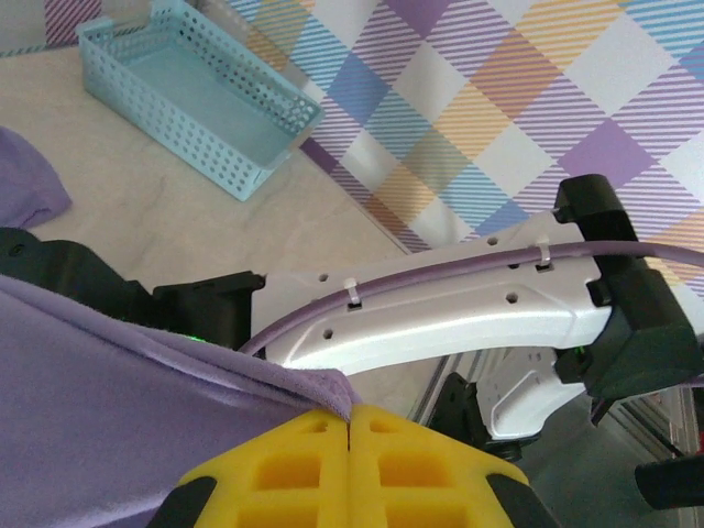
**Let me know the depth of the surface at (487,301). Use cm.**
21.3

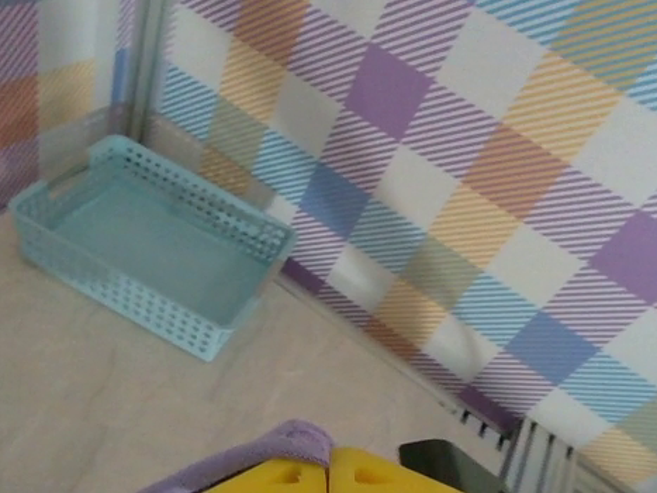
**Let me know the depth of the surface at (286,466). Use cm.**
8.1

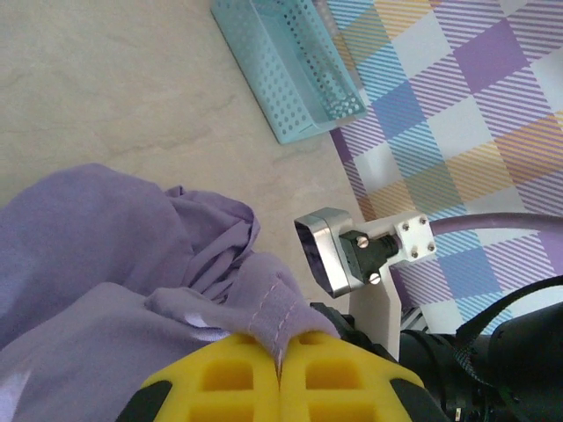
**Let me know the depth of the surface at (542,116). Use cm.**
55.1

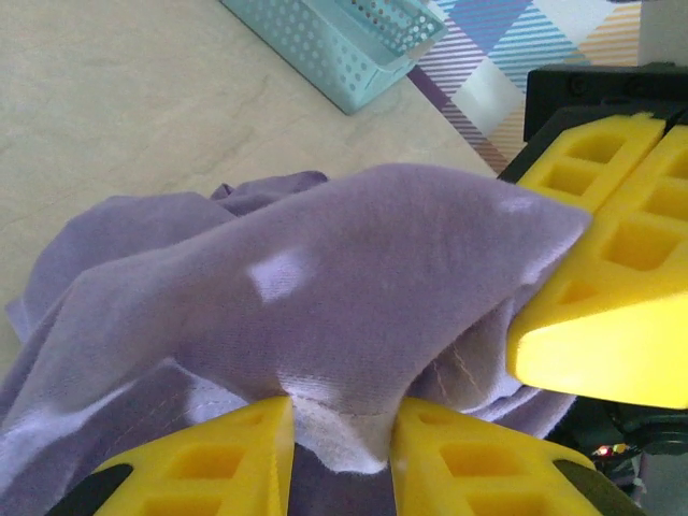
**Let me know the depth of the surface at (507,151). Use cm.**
68.1

